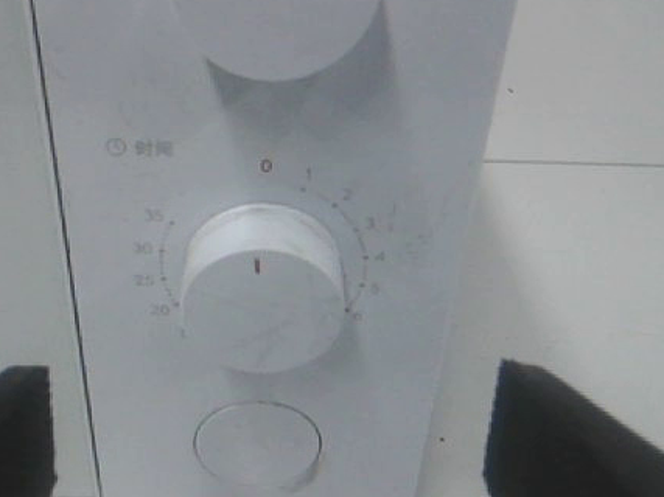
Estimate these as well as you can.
What is the round button's position relative to the fingertips, in the tool frame? -> Approximately 0.1 in to the left, 2.7 in down and 3.3 in forward.
